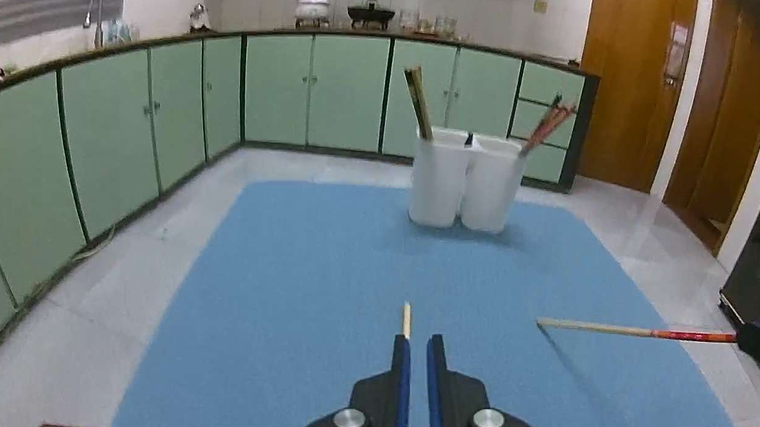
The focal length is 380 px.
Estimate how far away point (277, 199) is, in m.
0.538
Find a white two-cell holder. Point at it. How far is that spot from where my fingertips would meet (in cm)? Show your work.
Where the fingertips would meet: pixel (416, 354), depth ≈ 13.1 cm
White two-cell holder: pixel (440, 168), depth ≈ 47.9 cm
Ahead = object depth − fingertip depth = 47.9 − 13.1 = 34.8 cm
Right of the fingertips ≈ 3.0 cm
Down from the fingertips ≈ -14.9 cm
Total distance = √(ahead² + right² + down²) = √(34.8² + 3.0² + (-14.9)²) = 38.0 cm
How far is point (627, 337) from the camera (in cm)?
37.7
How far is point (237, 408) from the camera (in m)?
0.246
